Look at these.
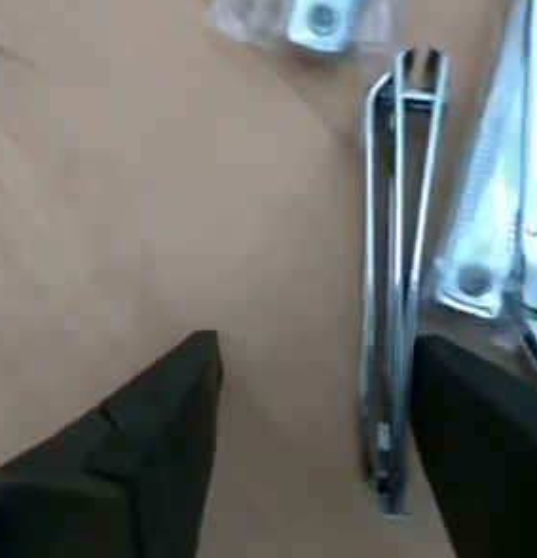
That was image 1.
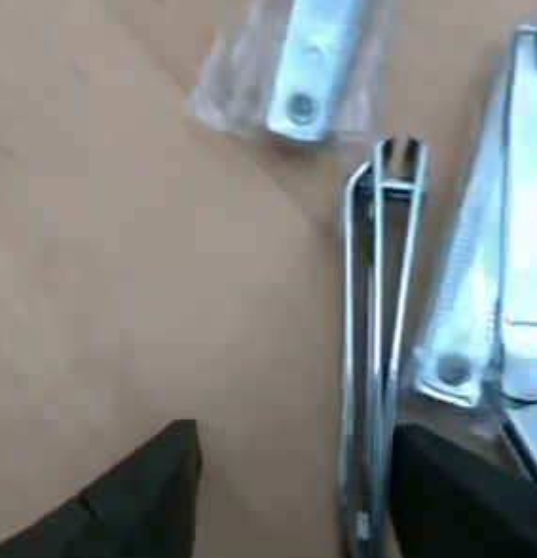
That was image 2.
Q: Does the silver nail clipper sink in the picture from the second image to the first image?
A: no
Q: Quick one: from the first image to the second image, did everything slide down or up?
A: down
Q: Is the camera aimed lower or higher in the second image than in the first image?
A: higher
